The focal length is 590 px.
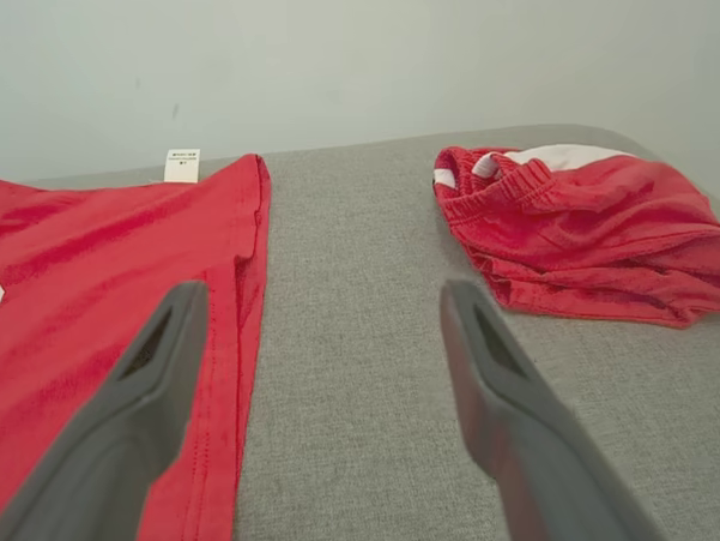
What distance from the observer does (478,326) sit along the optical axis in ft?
0.32

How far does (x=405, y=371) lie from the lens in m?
0.28

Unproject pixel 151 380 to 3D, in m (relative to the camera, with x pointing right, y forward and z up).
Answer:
(-0.030, 0.085, -0.016)

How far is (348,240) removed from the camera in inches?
14.19

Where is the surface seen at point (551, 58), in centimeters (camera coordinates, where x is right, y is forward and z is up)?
(20.7, 62.7, 22.9)

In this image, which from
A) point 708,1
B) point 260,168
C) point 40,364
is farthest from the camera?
point 708,1

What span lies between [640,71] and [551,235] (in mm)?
460

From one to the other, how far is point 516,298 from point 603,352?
1.83 inches

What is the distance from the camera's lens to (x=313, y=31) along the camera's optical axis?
585 mm

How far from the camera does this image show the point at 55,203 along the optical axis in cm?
40.1

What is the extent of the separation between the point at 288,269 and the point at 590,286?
0.16m

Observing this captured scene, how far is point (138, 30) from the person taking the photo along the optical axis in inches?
22.26

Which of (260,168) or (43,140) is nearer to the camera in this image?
(260,168)

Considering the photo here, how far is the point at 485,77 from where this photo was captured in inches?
24.84

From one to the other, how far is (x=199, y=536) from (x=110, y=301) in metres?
0.15

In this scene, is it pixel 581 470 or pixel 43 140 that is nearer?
pixel 581 470

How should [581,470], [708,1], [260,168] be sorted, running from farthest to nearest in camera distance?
[708,1]
[260,168]
[581,470]

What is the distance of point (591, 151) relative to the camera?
39.2 centimetres

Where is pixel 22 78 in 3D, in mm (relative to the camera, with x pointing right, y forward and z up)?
(-346, 578, 196)

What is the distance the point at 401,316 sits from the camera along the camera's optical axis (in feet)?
1.00

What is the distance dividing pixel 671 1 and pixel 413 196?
0.42m

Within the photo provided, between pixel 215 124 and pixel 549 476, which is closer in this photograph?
pixel 549 476

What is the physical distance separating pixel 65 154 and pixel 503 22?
0.49m
